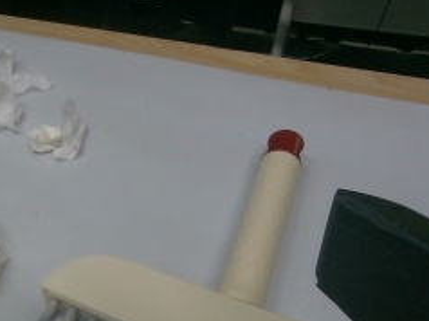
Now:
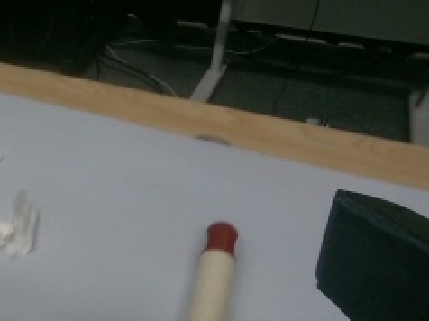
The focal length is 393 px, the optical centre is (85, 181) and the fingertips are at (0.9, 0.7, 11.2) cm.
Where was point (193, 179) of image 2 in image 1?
[253, 104]
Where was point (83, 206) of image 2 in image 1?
[134, 122]
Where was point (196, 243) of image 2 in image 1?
[255, 154]
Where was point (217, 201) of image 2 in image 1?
[279, 120]
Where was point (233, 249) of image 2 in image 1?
[299, 154]
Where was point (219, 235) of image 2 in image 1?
[282, 139]
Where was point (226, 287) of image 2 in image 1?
[290, 183]
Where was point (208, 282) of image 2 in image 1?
[269, 176]
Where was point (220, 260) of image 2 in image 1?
[284, 159]
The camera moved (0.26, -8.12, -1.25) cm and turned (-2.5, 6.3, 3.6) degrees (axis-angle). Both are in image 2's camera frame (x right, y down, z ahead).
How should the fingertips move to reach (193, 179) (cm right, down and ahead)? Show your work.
Same point in image 1: (253, 104)
Lens distortion: small
Without the rotation = (253, 104) rotated by (2.5, -6.3, -3.6) degrees = (200, 81)
Parallax in y = 81 − 179 = -98 px
Pixels from centre = 81 − 181 = -100 px
Depth = (focal length × move down − pixels from centre × move ahead) ÷ parallax = (393 × (-8.12) − (-100) × (-1.25)) ÷ (-98) = (-3191.16 − 125) ÷ (-98) = -3316.16 ÷ (-98) = 33.8 cm
Right of the camera = (x − centre x) × depth ÷ focal length = (193 − 85) × 33.8 ÷ 393 = 9.3 cm
Down from the camera = (y − centre y) × depth ÷ focal length = (179 − 181) × 33.8 ÷ 393 = -0.2 cm
From the fingertips = (right, down, depth) − fingertips = (9.3, -0.2, 33.8) − (0.9, 0.7, 11.2) = (8.4, -0.9, 22.6) cm
Between the fingers? no
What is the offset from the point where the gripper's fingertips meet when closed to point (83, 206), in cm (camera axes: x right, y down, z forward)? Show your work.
Same point in image 1: (134, 122)
Lens distortion: small
Without the rotation = (134, 122) rotated by (2.5, -6.3, -3.6) degrees = (86, 103)
Parallax in y = 103 − 206 = -103 px
Pixels from centre = 103 − 181 = -78 px
Depth = (focal length × move down − pixels from centre × move ahead) ÷ parallax = (393 × (-8.12) − (-78) × (-1.25)) ÷ (-103) = (-3191.16 − 97.5) ÷ (-103) = -3288.66 ÷ (-103) = 31.9 cm
Right of the camera = (x − centre x) × depth ÷ focal length = (83 − 85) × 31.9 ÷ 393 = -0.2 cm
Down from the camera = (y − centre y) × depth ÷ focal length = (206 − 181) × 31.9 ÷ 393 = 2.0 cm
From the fingertips = (right, down, depth) − fingertips = (-0.2, 2.0, 31.9) − (0.9, 0.7, 11.2) = (-1.1, 1.3, 20.7) cm
Between the fingers? no
